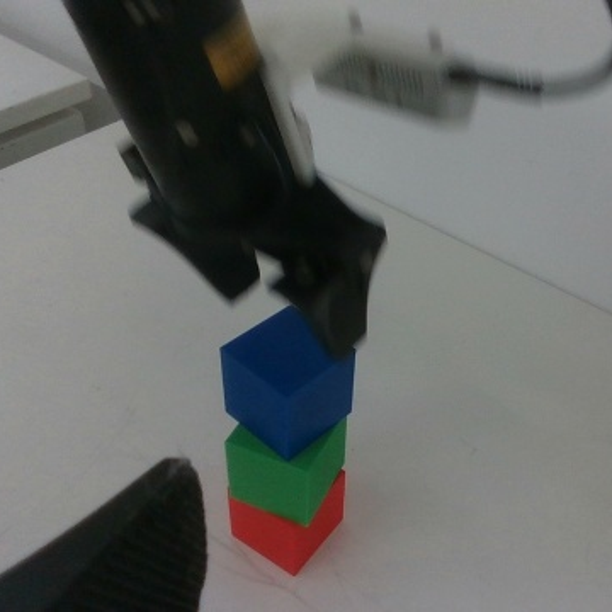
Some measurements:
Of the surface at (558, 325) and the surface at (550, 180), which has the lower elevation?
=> Of the surface at (558, 325) and the surface at (550, 180), the surface at (558, 325) is lower.
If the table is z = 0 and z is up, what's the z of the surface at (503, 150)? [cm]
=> Measured up from the table, the surface at (503, 150) is at 10.0 cm.
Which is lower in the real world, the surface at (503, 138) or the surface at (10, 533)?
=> Of the surface at (503, 138) and the surface at (10, 533), the surface at (10, 533) is lower.
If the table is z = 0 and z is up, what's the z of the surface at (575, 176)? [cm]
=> Relative to the table, the height of the surface at (575, 176) is 10.7 cm.
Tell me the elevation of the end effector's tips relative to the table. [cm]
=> The fingertips are 33.6 cm off the table.
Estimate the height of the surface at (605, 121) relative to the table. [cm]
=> The surface at (605, 121) is 16.1 cm above the table.
